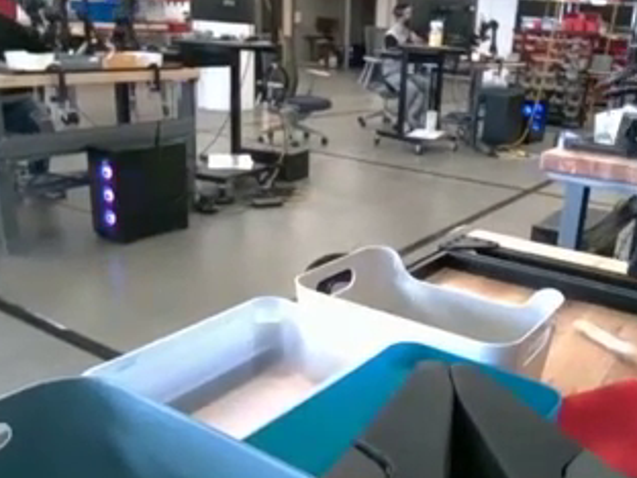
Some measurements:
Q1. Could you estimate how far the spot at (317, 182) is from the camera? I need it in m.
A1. Roughly 5.00 metres

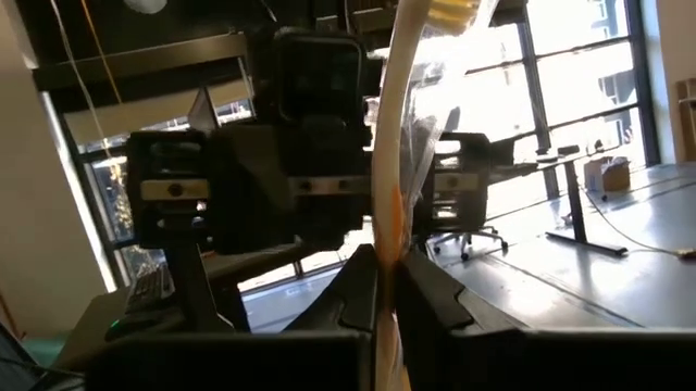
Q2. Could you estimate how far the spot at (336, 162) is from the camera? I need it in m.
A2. Roughly 0.19 metres

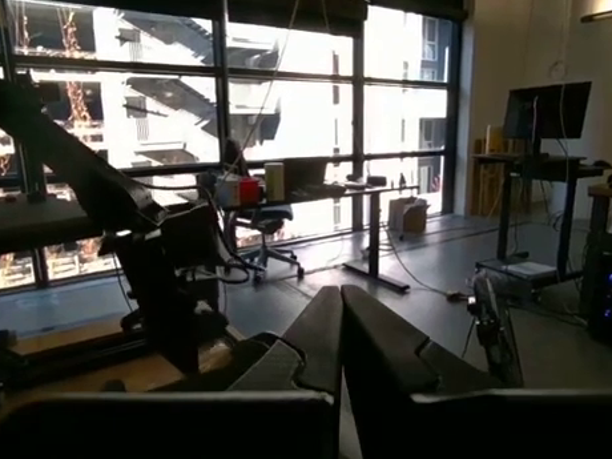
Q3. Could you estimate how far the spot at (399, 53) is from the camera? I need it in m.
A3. Roughly 4.80 metres

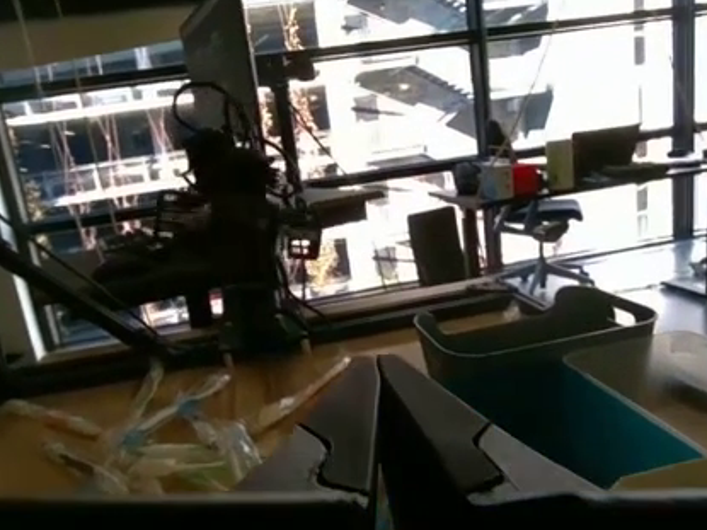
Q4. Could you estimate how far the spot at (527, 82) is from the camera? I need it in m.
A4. Roughly 3.88 metres

